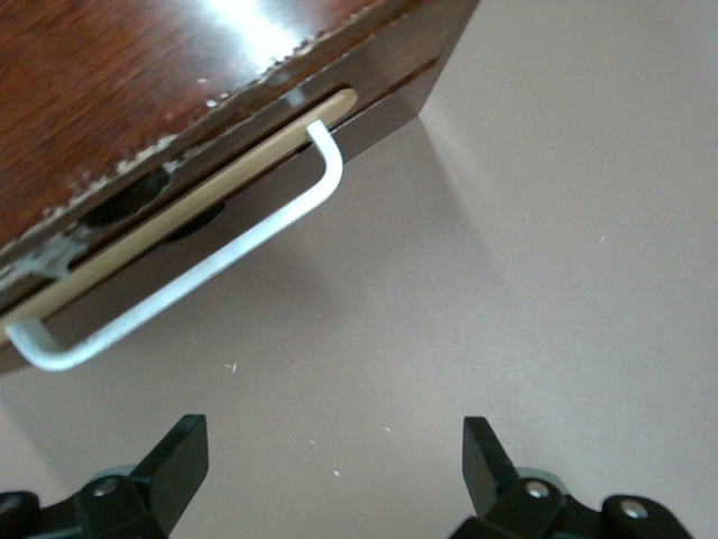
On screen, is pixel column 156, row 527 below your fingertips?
Yes.
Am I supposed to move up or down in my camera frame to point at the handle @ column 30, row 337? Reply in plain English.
It has to go up to point at the handle @ column 30, row 337.
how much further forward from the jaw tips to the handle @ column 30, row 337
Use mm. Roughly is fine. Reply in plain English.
Still 29 millimetres.
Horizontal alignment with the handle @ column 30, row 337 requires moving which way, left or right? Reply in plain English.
Left.
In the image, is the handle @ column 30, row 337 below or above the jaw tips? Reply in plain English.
The handle @ column 30, row 337 appears above the jaw tips in the image.
